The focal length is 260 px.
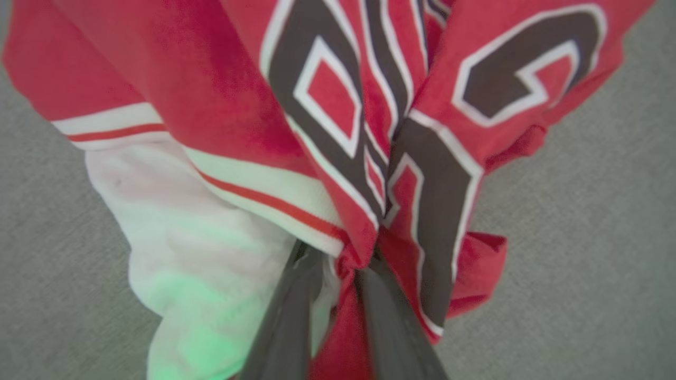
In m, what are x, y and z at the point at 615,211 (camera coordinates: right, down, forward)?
(0.147, 0.016, 0.128)

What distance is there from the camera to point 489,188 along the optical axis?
0.406 feet

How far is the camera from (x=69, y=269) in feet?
0.387

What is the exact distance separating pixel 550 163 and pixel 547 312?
74 millimetres

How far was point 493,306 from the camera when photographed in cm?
12.1

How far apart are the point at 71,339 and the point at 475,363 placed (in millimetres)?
192

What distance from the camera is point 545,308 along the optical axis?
0.402 feet

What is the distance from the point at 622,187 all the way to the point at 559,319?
78 millimetres

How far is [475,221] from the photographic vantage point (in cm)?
12.2

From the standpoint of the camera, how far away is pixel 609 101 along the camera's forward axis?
0.132m

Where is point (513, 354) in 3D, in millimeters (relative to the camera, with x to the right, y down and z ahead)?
(87, 84, 121)

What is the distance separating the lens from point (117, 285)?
0.382 feet

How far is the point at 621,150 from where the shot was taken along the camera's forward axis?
5.14 inches

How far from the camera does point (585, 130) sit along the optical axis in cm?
13.0

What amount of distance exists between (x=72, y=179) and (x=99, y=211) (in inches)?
0.93

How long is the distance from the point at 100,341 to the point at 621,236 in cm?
26.4

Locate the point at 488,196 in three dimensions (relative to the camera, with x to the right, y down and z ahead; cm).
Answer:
(7.4, 0.7, 12.3)
